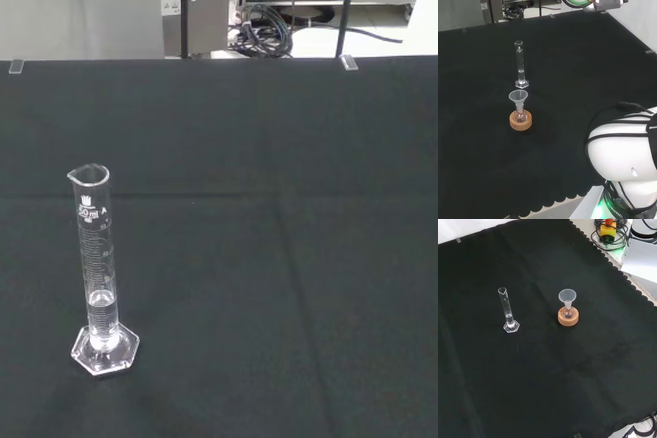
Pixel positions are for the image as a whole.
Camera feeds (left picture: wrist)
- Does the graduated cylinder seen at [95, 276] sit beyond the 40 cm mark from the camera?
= Yes.
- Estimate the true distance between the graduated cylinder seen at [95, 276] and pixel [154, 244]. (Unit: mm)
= 189
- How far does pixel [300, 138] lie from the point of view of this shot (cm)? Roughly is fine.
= 91
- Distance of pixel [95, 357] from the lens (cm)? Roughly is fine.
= 61
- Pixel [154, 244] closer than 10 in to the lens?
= No.
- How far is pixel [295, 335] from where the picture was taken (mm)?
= 656
